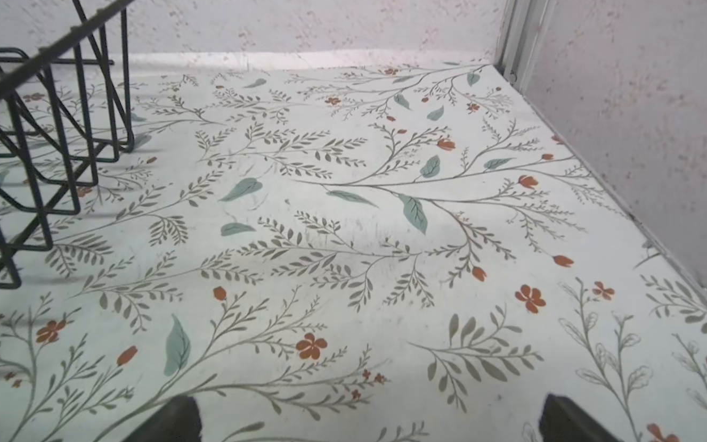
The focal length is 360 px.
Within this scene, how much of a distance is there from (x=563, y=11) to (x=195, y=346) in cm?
46.0

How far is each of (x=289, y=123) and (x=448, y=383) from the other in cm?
25.4

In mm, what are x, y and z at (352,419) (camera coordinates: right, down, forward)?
(0, 85, 166)

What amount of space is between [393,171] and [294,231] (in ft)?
0.311

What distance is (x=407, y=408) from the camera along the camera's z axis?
16.8cm

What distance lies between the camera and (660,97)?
28.2 centimetres

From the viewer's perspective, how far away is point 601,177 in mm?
352

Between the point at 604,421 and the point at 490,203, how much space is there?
0.141 metres

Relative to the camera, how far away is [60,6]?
402 millimetres

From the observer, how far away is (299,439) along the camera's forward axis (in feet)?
0.528

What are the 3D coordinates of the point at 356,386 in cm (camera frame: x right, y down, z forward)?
(0.2, 7.5, 17.5)

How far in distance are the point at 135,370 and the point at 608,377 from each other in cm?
23.6

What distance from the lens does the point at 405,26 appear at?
17.63 inches

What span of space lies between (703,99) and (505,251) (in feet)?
0.624

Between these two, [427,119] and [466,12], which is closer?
[427,119]

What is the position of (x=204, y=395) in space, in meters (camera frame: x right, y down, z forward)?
(-0.070, 0.077, 0.175)

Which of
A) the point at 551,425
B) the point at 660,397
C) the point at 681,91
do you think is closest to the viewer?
the point at 551,425

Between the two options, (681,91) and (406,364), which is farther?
(681,91)

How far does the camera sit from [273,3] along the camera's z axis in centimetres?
41.9

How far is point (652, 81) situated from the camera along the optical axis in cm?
28.7

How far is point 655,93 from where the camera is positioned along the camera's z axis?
286 millimetres

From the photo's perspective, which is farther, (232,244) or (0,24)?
(0,24)

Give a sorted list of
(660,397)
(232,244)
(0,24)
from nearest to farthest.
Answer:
(660,397) → (232,244) → (0,24)
